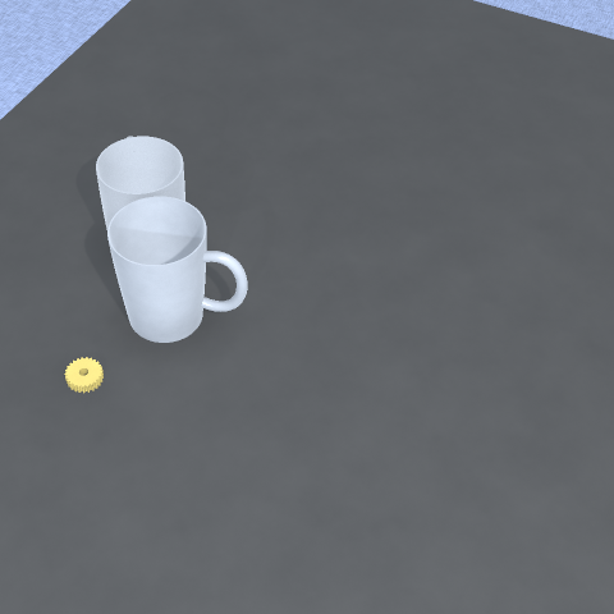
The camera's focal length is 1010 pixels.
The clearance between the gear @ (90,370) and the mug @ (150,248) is 5 cm.
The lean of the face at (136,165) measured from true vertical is 1 deg.
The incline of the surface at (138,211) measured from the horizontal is 88 deg.
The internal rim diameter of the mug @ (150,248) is 8 cm.
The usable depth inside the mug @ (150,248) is 11 cm.
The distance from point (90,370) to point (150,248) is 13 cm.
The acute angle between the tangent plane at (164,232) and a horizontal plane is 86 deg.
